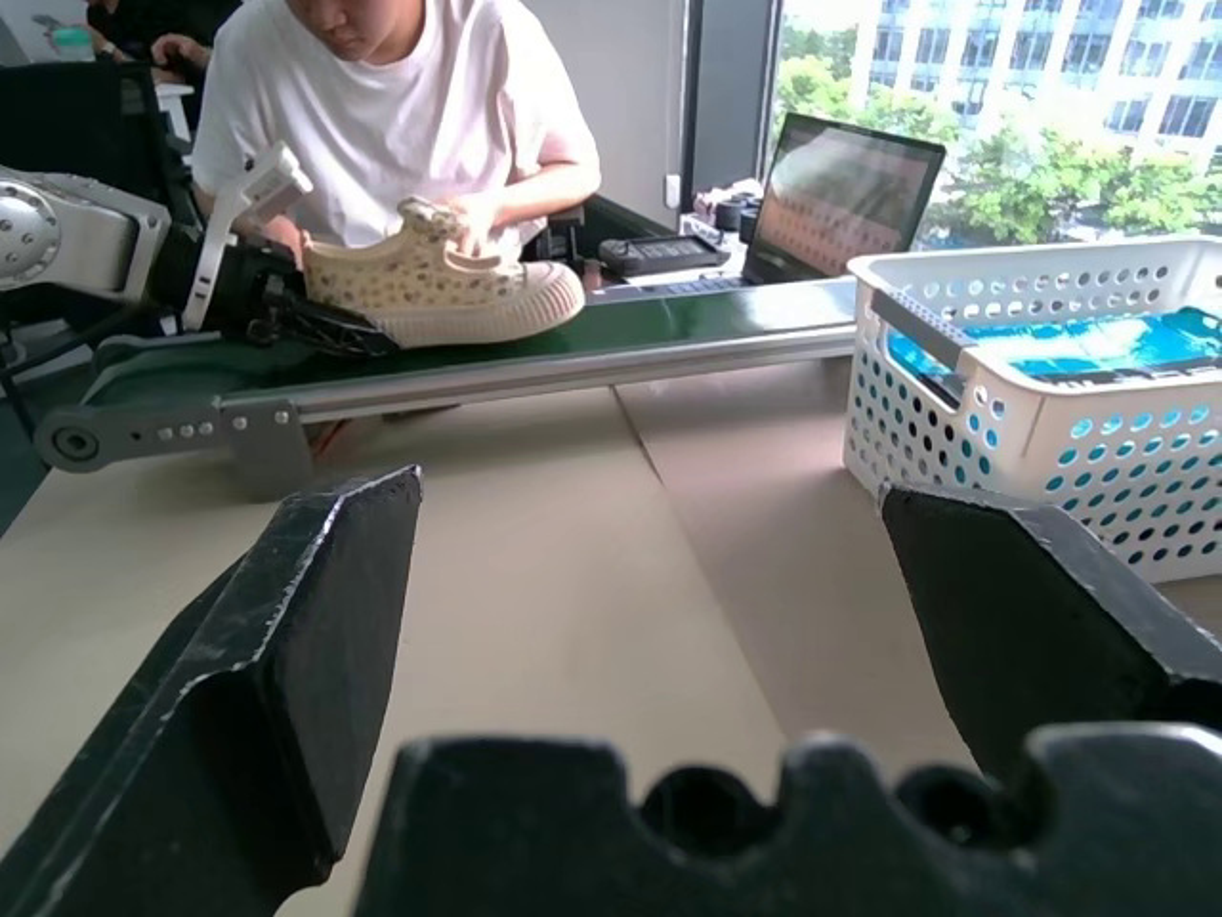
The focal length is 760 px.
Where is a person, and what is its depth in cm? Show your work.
Position in the image: (382, 94)
Opposite edges: (197, 132), (590, 132)
Size in the image = 590 - 197 = 393 px
True size ≈ 48.6 cm
Distance from the camera = focal length * true size / size in the image = 760 * 48.6 / 393 = 94.0 cm
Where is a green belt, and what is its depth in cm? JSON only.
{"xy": [571, 335], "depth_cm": 48.9}
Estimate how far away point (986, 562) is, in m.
0.079
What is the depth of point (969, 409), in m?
0.314
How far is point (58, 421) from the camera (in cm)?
38.1
